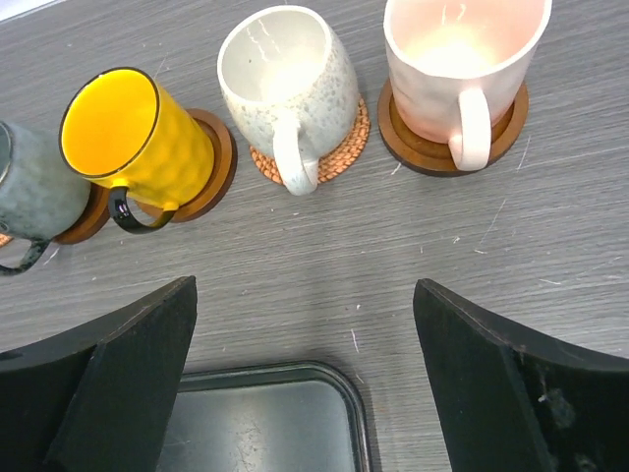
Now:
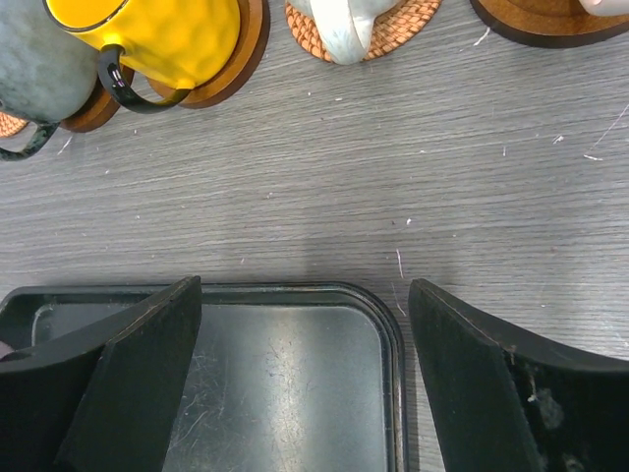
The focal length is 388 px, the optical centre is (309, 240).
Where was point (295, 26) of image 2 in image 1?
[258, 159]
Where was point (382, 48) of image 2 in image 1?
[326, 176]
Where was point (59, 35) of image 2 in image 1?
[64, 173]
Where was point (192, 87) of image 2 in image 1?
[176, 208]
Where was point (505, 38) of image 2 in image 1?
[411, 170]
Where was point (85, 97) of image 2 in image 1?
[77, 216]
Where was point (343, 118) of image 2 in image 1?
[300, 228]
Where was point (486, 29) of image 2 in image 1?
[398, 163]
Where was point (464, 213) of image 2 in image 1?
[398, 297]
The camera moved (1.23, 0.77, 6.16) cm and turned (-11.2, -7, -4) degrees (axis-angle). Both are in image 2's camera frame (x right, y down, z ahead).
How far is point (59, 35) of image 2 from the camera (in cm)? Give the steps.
In image 1: (64, 173)
Lens distortion: small
Corrected for the turn = (64, 173) rotated by (11.2, 7, 4) degrees = (122, 83)
Disparity in x = 122 - 59 = 63 px
Pixels from centre = 122 - 309 = -187 px
Depth = (focal length * move right - pixels from centre * move ahead) / disparity = (388 * 1.23 - (-187) * 6.16) / 63 = (477.24 - (-1151.92)) / 63 = 1629.16 / 63 = 25.9 cm
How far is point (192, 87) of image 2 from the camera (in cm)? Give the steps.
In image 1: (176, 208)
Lens distortion: small
Corrected for the turn = (176, 208) rotated by (11.2, 7, 4) degrees = (228, 124)
Disparity in y = 124 - 87 = 37 px
Pixels from centre = 124 - 240 = -116 px
Depth = (focal length * move down - pixels from centre * move ahead) / disparity = (388 * 0.77 - (-116) * 6.16) / 37 = (298.76 - (-714.56)) / 37 = 1013.32 / 37 = 27.4 cm
